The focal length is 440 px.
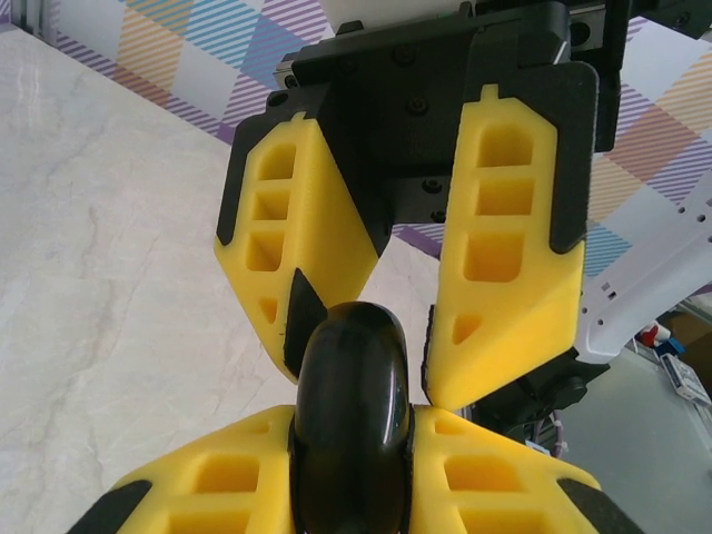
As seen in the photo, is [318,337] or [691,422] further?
[691,422]

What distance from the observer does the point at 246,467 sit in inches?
2.69

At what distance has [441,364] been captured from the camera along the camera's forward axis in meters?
0.08

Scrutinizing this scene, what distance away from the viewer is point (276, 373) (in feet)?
1.37

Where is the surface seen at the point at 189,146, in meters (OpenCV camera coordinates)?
(-0.217, -0.166, 0.591)

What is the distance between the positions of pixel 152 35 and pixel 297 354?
70.5 cm

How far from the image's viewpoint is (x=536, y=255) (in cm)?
7.8

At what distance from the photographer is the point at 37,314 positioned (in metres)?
0.35

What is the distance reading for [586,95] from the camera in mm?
82

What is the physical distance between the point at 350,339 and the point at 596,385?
2.485 feet

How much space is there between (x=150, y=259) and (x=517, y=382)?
1.348ft

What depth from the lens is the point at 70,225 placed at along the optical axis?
1.365ft

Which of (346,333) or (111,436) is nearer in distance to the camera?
(346,333)

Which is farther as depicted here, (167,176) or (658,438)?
(658,438)

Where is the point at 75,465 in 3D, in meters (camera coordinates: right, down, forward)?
(-0.185, 0.133, 0.292)

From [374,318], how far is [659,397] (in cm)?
91.1

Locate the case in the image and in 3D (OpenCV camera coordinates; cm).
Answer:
(347,413), at (0.0, 2.3, 6.9)

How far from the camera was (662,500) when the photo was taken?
582 millimetres
